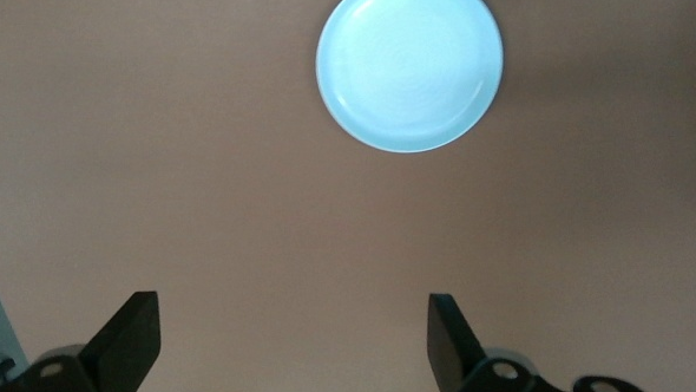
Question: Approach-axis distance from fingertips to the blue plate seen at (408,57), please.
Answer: 0.326 metres

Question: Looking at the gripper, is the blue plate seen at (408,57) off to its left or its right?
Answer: right

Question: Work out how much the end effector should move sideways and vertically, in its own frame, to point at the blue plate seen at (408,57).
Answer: 0.100 metres right / 0.126 metres up

